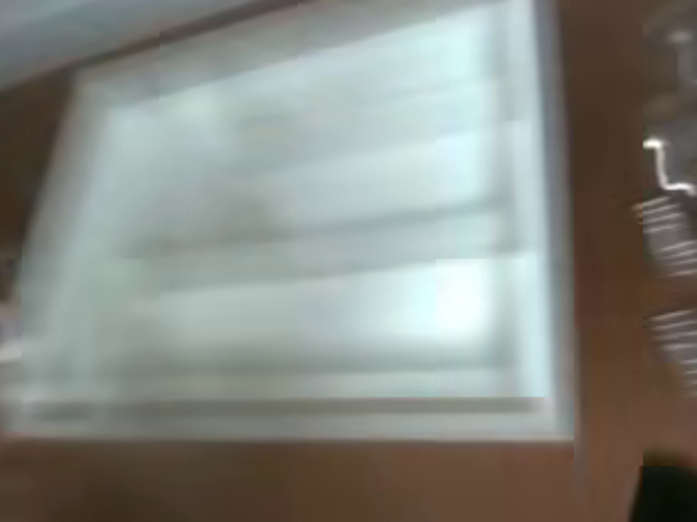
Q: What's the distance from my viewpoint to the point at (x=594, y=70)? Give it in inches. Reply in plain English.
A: Close to 20.6 inches.
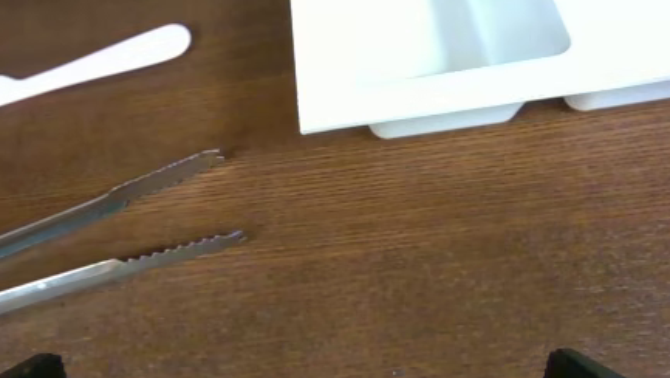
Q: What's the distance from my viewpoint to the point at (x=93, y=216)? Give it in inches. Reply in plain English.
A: Close to 8.3 inches.
